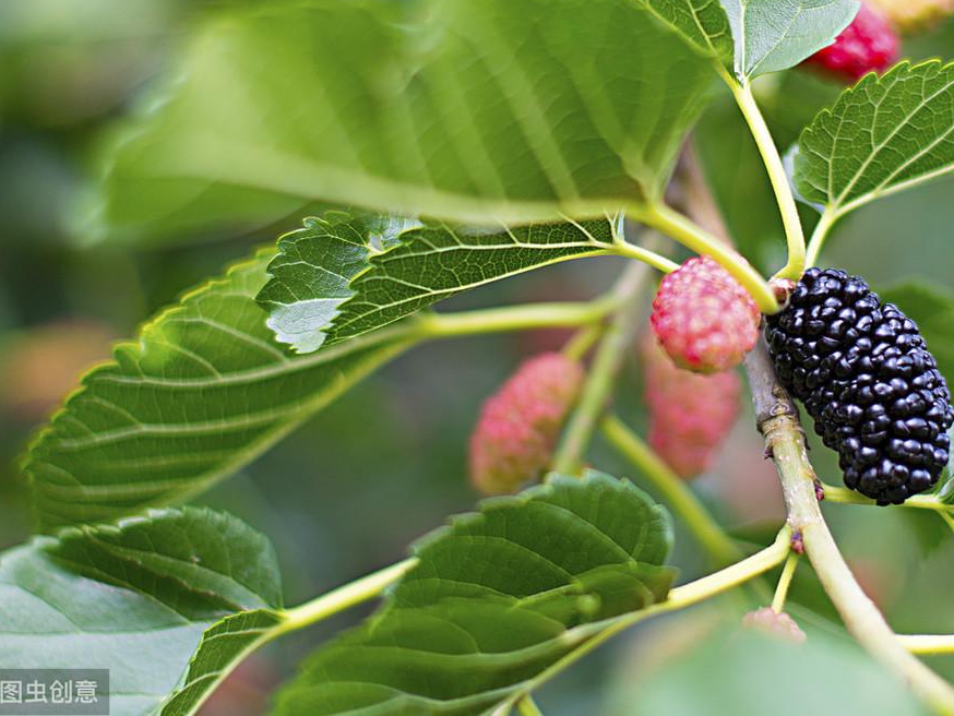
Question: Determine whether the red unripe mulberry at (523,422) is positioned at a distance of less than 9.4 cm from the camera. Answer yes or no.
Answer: No.

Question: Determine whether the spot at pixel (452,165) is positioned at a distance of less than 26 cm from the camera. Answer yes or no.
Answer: Yes.

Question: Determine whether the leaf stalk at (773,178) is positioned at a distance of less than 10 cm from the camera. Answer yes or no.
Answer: No.

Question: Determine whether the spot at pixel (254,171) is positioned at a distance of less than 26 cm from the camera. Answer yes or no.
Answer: Yes.

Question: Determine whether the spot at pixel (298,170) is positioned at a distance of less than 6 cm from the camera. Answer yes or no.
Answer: No.

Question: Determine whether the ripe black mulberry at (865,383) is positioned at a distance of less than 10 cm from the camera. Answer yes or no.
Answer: No.

